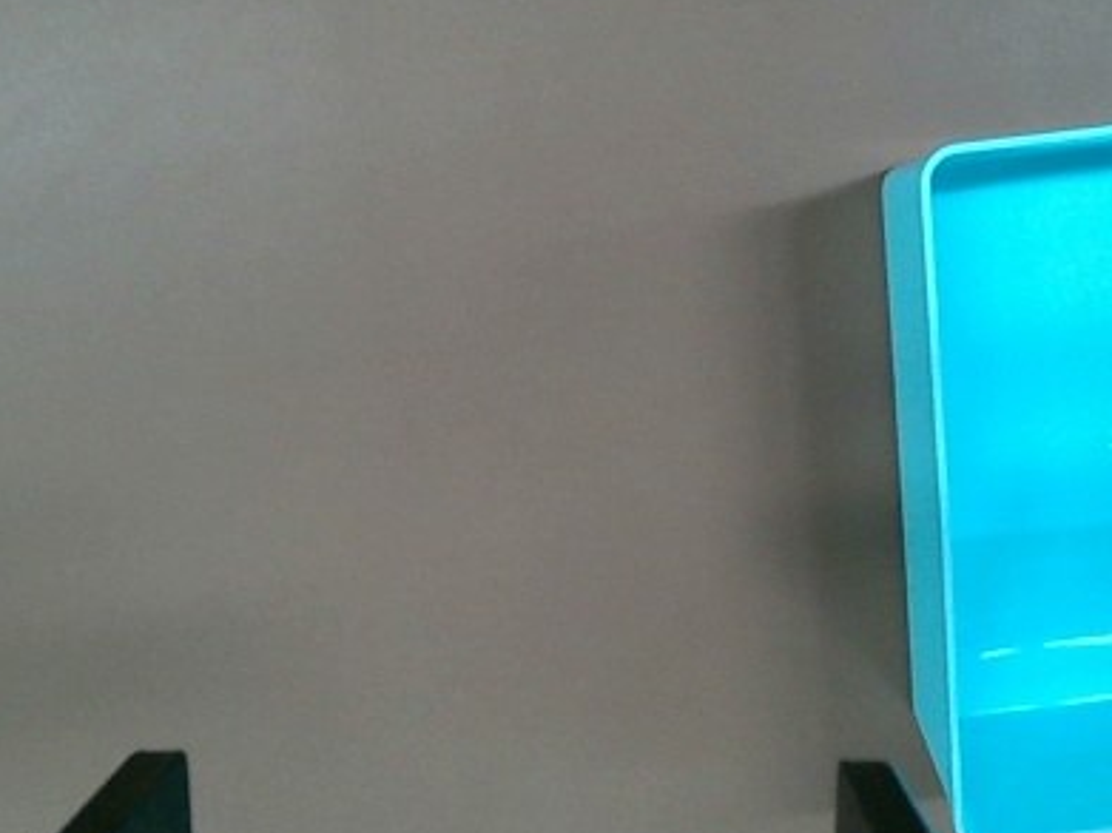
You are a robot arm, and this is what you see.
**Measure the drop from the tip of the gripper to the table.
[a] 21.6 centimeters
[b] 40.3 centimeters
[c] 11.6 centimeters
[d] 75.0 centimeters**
[b]

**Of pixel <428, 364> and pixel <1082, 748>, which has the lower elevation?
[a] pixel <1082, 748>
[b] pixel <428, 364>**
[b]

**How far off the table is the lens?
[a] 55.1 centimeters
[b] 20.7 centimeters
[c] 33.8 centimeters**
[a]

